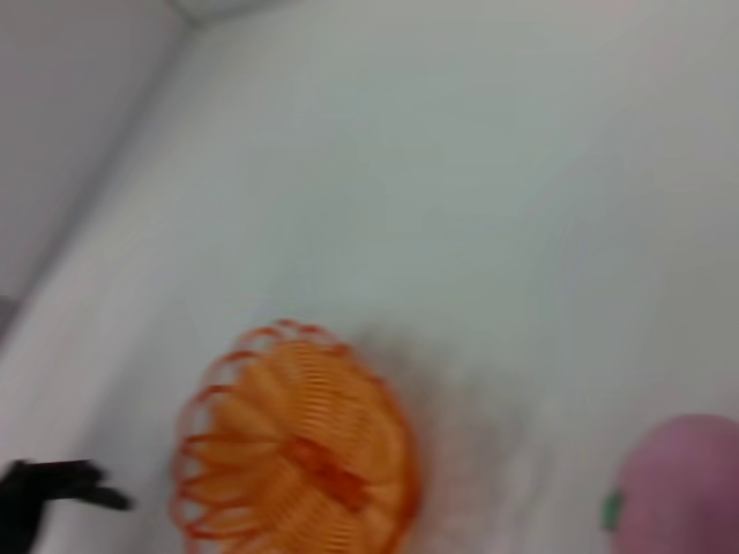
Input: Which is the more faraway one, point column 625, row 222 or point column 203, row 142?
Output: Point column 203, row 142.
Input: Guess how far point column 535, row 259 is from the lens. Answer in cm.
Output: 36.9 cm.
Input: In this picture, how far from the camera is point column 112, row 350 (cm)?
Output: 67.5 cm.
Input: What's the z-distance of point column 497, row 468 from the camera (cm)?
Output: 32.4 cm.
Input: When you look at this picture and think about how far things are from the camera, which would you say is nearer, point column 335, row 84 or point column 704, row 347?
Output: Point column 704, row 347.
Input: Report the point-to-point distance between point column 112, row 350 and point column 535, row 259. Answer in cm.
Output: 46.3 cm.
Input: dist point column 704, row 347 to point column 203, row 142 (cm)?
Output: 61.5 cm.
